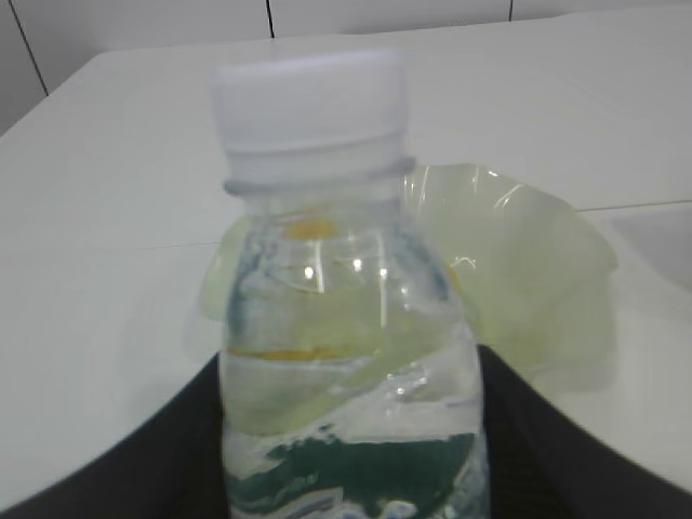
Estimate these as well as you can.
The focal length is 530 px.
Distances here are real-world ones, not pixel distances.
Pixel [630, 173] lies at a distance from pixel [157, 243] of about 0.399 m.
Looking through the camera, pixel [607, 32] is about 0.796 m away.
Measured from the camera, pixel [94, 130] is 0.629 m away.
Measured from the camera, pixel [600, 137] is 0.520 m away.
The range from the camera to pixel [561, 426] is 0.084 m.
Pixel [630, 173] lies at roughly 0.460 m from the camera.
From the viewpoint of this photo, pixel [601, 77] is 0.652 m away.
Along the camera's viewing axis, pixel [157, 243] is 0.420 m out.
